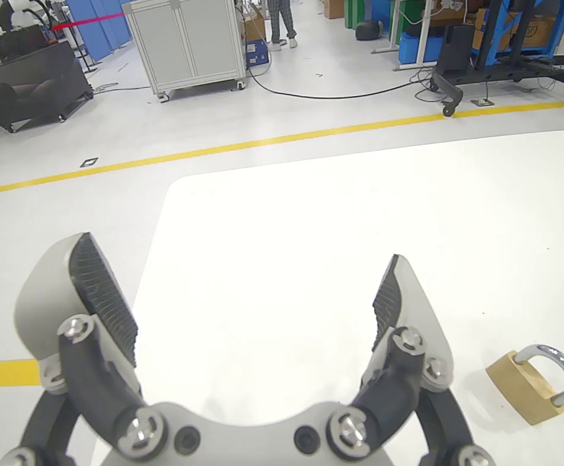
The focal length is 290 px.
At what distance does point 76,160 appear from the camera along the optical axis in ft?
7.583

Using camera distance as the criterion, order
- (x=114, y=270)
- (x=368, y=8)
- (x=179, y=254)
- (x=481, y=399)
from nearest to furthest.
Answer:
(x=481, y=399) → (x=179, y=254) → (x=114, y=270) → (x=368, y=8)

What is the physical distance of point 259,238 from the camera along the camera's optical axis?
1.131 ft

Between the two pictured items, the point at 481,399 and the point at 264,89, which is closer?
the point at 481,399

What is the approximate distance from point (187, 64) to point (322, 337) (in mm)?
3339

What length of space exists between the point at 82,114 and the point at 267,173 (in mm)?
3918

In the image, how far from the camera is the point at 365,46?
3.610 m

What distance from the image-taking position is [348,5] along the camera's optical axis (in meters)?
4.500

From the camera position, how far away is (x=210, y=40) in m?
2.739

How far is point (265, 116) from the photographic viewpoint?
2.450 meters

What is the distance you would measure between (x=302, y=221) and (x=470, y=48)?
246.6 centimetres

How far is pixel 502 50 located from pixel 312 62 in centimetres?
184.1

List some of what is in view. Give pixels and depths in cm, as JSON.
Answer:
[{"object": "brass lock", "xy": [534, 383], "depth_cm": 18.5}]

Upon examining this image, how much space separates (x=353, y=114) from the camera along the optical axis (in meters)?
2.273

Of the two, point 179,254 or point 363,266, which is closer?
point 363,266

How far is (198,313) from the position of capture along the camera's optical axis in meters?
0.278

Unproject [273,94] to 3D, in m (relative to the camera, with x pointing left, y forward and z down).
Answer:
(0.082, 2.806, -1.354)

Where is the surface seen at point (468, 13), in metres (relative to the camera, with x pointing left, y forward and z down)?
(-1.640, 2.526, -1.922)
